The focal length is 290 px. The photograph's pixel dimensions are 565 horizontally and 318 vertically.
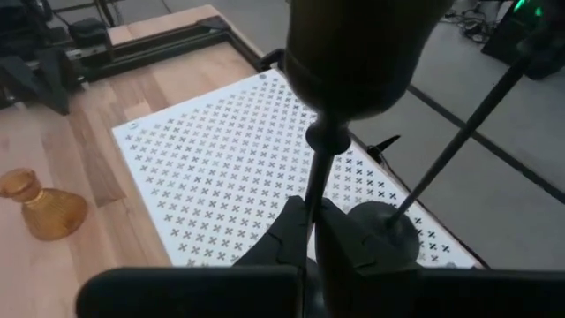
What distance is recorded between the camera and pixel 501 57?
2.253m

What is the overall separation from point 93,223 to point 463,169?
1.721 metres

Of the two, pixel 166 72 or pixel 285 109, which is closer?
pixel 285 109

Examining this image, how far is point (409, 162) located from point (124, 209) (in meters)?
1.489

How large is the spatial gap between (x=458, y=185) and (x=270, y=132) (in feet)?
4.963

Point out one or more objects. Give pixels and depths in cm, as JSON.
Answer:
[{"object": "black holder", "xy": [328, 150], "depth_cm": 8.7}]

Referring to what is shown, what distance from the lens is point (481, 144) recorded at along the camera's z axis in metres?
1.691

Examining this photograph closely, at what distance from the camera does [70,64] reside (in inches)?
14.52

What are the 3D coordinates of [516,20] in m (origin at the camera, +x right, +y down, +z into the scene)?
(1.715, -1.031, 2.106)

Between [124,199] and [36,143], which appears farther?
[36,143]

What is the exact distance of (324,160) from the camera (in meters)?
0.090

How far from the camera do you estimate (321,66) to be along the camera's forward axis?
0.070 m

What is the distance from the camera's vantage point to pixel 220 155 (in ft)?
0.998

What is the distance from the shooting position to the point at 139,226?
0.393 meters

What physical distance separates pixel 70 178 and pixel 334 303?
48.8 centimetres

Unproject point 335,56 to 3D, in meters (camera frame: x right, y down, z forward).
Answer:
(0.012, -0.025, 0.068)

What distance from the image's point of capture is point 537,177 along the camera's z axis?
1562 millimetres

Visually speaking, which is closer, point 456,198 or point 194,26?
point 194,26
